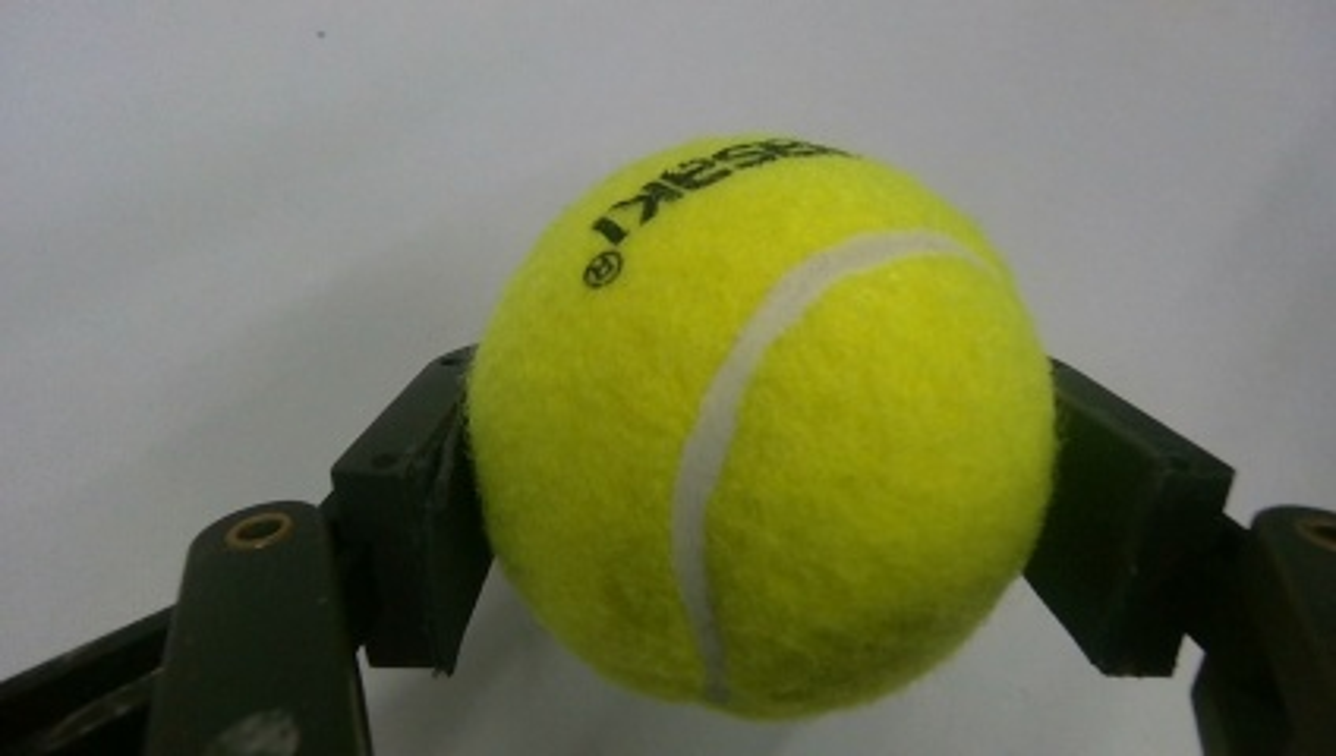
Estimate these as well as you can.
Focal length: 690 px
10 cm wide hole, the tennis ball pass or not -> yep
